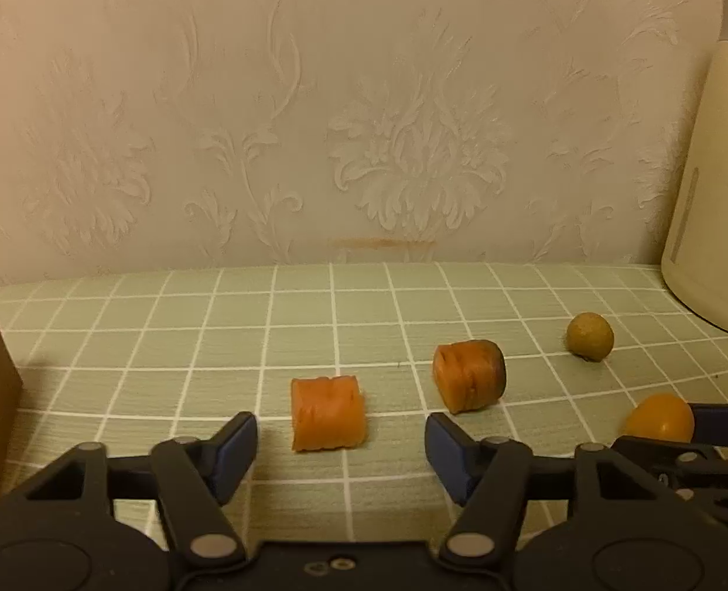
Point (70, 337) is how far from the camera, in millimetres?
Somewhere near 225 mm.
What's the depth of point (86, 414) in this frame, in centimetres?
17.6 cm or so.
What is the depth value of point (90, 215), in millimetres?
That's 291 mm.
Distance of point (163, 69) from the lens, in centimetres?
Point (163, 69) sits about 24.8 cm away.
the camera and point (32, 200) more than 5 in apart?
Yep
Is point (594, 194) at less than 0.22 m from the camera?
Nope
